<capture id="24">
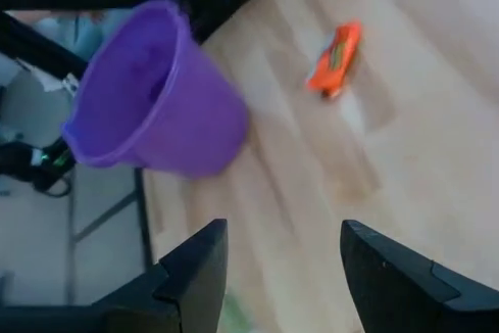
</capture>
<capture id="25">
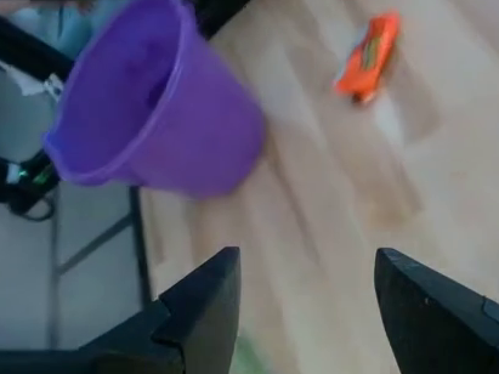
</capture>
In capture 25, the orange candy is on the right.
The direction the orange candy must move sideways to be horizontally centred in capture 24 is left.
